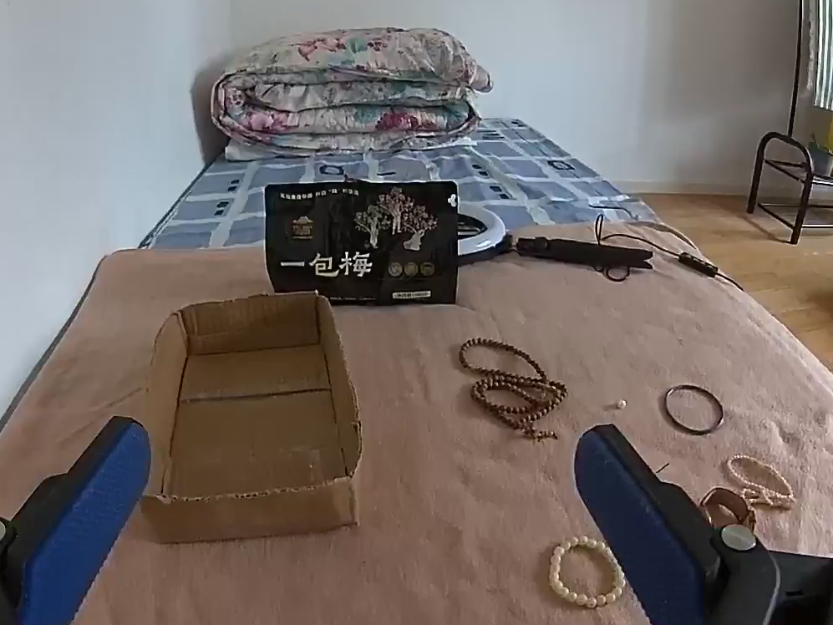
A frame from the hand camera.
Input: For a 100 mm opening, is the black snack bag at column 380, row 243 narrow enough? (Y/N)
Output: N
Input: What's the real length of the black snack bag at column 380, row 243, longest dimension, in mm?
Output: roughly 234 mm
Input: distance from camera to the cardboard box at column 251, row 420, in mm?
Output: roughly 460 mm
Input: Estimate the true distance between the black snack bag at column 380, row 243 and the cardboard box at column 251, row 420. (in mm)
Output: roughly 272 mm
